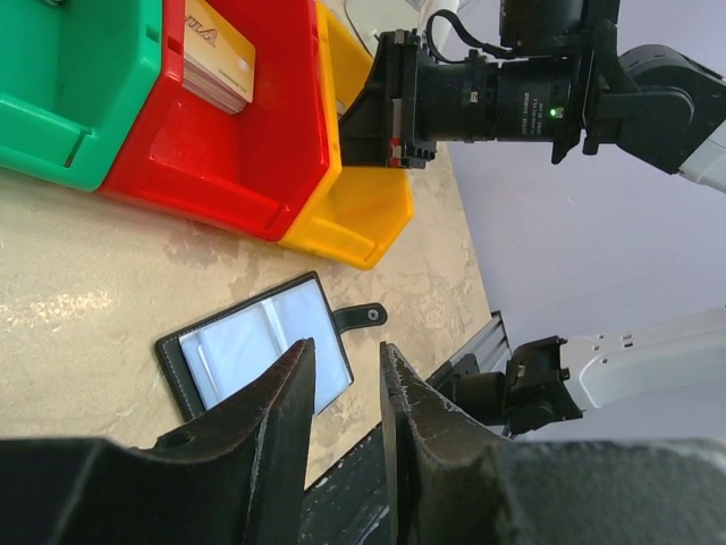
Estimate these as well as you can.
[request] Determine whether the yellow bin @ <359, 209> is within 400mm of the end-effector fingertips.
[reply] Yes
